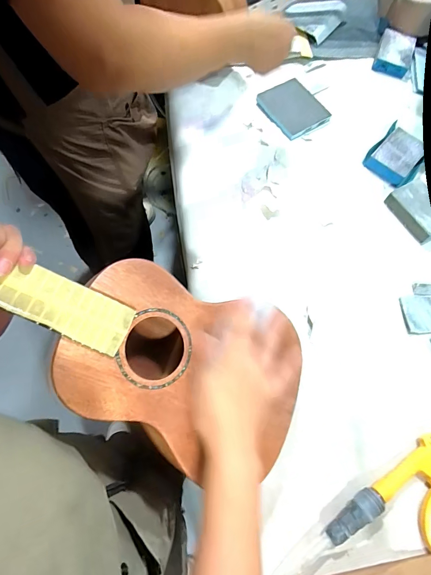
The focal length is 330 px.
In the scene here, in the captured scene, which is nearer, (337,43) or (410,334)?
(410,334)

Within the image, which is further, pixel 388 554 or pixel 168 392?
pixel 388 554

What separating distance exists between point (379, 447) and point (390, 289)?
227 mm

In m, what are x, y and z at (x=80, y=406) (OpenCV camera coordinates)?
(-0.113, 0.099, 0.274)

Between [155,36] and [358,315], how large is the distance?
1.443 feet

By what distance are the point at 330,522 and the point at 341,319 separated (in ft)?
0.843

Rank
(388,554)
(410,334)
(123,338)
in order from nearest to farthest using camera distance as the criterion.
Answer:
1. (123,338)
2. (388,554)
3. (410,334)

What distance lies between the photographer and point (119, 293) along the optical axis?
304 millimetres

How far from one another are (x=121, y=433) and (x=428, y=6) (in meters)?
1.340

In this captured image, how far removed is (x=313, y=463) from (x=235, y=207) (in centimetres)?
40.3

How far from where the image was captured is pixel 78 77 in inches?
14.39

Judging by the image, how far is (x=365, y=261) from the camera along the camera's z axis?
20.76 inches

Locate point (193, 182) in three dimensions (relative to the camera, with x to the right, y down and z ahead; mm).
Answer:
(-39, -186, 578)

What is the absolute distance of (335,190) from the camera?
580 millimetres

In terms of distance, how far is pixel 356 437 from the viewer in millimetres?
436

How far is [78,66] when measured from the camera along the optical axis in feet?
1.144

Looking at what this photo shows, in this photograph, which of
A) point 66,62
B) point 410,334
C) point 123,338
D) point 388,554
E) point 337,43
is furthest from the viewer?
point 337,43

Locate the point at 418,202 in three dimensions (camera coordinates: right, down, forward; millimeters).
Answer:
(344, -143, 554)

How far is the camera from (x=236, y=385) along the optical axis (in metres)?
0.322

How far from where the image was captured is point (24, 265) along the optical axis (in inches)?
10.19

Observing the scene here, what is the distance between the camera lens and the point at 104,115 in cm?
54.6

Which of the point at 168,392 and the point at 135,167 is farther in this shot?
the point at 135,167

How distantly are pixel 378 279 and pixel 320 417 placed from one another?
23.0 centimetres
